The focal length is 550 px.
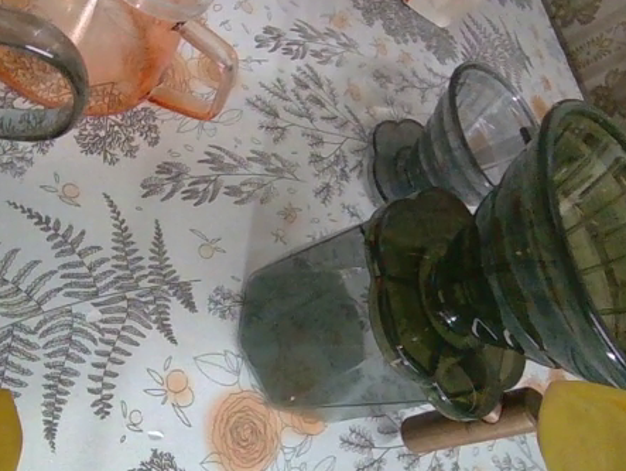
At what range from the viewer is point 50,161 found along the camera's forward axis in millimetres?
241

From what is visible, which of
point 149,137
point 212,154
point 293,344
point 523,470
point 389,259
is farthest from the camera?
point 523,470

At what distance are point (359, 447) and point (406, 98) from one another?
0.894 ft

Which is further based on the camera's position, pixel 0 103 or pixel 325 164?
pixel 325 164

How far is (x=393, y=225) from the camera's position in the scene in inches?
8.89

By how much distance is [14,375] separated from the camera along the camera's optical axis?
8.17 inches

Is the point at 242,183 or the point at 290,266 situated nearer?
the point at 290,266

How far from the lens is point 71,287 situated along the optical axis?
232 mm

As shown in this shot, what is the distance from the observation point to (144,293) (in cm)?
25.3

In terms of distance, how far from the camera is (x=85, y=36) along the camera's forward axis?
0.27 metres

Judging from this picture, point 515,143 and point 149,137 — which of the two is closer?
point 149,137

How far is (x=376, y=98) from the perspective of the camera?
1.390 ft

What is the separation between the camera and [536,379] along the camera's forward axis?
444 mm

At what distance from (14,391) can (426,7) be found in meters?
0.46

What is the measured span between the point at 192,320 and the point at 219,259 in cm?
3.6

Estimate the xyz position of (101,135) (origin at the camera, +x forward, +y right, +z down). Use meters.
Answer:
(0.262, -0.105, -0.049)

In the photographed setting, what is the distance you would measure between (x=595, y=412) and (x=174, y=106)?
8.71 inches

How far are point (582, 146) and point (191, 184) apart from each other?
0.598 ft

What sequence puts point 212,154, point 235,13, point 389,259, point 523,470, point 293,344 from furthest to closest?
1. point 523,470
2. point 235,13
3. point 212,154
4. point 293,344
5. point 389,259

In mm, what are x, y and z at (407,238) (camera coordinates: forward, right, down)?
(228, 38, 1)

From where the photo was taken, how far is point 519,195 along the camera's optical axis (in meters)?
0.17

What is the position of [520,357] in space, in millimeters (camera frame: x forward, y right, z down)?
(246, 89, 52)

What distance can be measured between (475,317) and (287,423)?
4.88 inches
